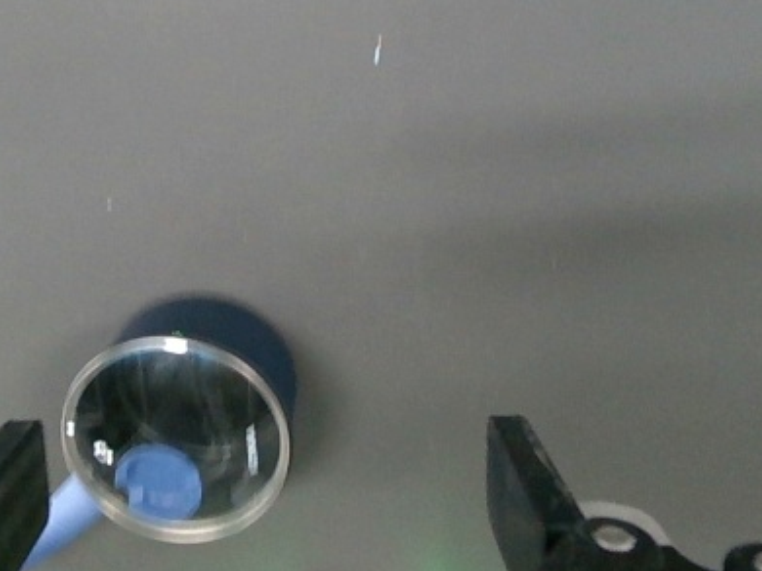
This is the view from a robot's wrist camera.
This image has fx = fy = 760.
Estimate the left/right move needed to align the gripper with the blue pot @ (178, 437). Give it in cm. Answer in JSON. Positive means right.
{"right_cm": -9.1}

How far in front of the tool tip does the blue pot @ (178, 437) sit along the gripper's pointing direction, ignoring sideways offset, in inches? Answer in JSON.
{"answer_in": 14.6}

